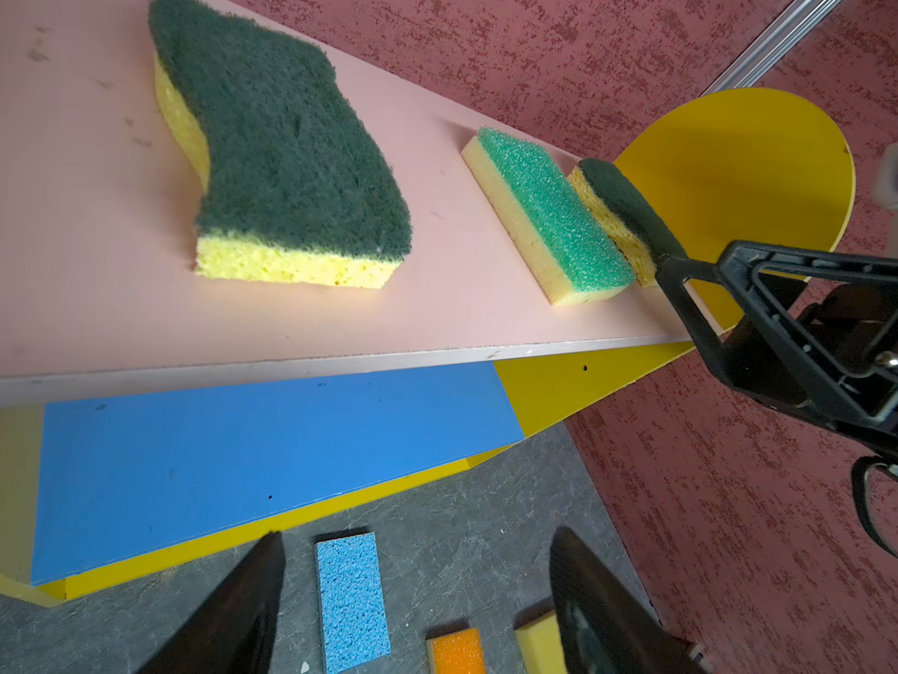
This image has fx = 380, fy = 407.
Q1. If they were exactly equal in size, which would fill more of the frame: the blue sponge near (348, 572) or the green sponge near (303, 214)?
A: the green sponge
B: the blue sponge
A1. A

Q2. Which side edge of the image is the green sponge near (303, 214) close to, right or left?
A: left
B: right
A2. A

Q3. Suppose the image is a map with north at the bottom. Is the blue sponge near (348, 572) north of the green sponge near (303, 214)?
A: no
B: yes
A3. B

